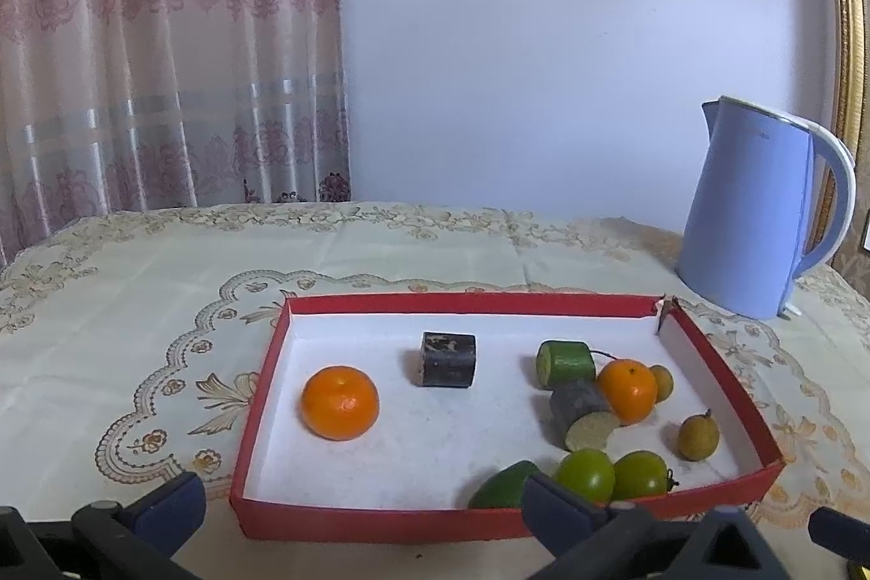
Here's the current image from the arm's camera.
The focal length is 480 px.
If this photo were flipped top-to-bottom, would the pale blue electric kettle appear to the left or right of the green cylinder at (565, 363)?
Right.

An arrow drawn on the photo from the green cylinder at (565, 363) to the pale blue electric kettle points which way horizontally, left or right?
Right.

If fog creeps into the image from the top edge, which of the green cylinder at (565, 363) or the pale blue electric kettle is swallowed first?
The pale blue electric kettle.

